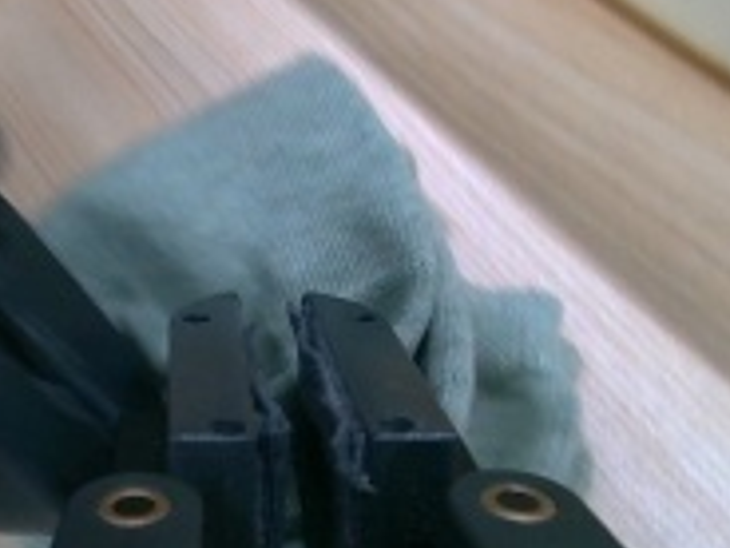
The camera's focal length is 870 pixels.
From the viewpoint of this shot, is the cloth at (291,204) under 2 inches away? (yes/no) no
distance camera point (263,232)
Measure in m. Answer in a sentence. From the viewpoint of this photo, point (263,232) is 0.102 metres away.
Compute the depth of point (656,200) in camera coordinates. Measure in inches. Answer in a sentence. In camera coordinates, point (656,200) has a depth of 6.3 inches.
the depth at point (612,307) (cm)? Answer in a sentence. The estimated depth of point (612,307) from the camera is 14.9 centimetres.
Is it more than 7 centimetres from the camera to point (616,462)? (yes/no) yes
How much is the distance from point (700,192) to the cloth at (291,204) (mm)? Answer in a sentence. The real-world distance between point (700,192) and the cloth at (291,204) is approximately 87 millimetres.
